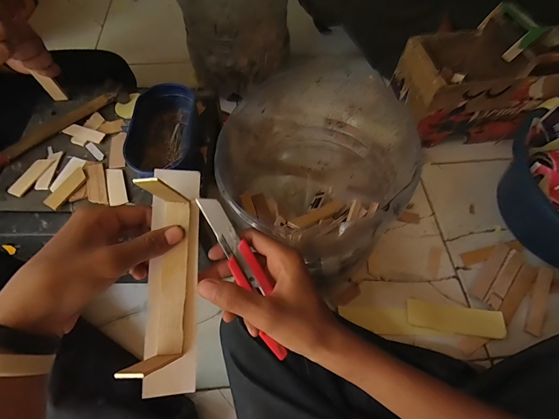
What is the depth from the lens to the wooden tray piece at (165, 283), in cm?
26.8
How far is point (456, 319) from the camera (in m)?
0.513
